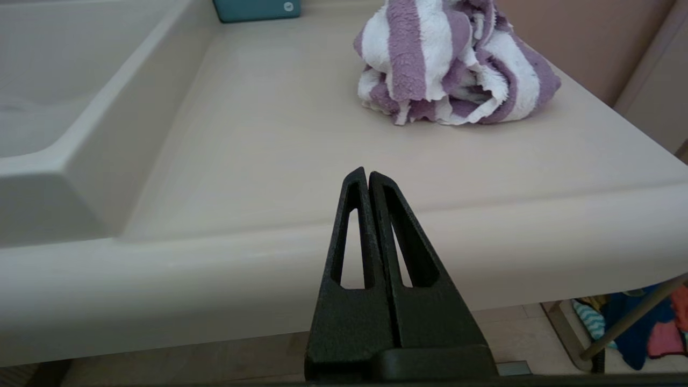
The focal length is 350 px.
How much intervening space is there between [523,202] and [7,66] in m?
0.575

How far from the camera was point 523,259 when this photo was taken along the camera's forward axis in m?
0.193

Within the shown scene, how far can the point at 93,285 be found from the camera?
17.9 centimetres

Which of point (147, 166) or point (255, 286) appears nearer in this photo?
point (255, 286)

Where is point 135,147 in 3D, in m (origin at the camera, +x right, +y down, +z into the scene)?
(-0.141, -0.032, 0.228)

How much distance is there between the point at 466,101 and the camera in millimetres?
262

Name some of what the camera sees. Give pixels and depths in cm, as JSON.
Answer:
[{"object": "counter", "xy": [279, 135], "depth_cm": 26.5}, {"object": "purple-and-white striped towel", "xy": [451, 65], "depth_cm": 24.2}]

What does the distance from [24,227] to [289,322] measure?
6.01 inches

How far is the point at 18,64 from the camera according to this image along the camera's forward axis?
409 millimetres

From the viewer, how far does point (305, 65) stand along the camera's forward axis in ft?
1.129

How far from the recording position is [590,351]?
0.804 meters

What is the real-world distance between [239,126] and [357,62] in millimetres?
140

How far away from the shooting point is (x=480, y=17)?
0.824 ft

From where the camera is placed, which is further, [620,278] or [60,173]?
[620,278]

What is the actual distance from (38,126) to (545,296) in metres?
0.528

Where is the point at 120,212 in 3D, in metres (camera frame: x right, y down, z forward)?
(-0.135, 0.010, 0.204)

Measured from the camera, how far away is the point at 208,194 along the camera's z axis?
8.81 inches

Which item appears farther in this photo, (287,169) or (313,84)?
(313,84)
